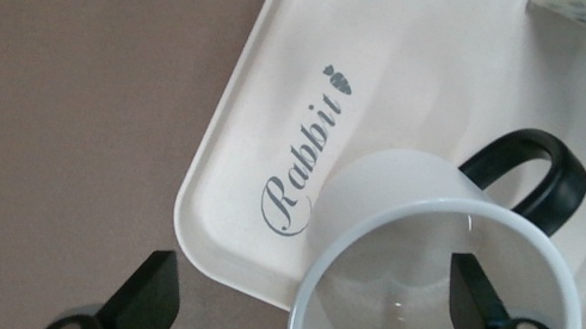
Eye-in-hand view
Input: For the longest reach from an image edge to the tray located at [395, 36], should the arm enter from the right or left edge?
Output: left
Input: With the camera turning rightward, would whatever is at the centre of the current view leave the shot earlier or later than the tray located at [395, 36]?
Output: earlier
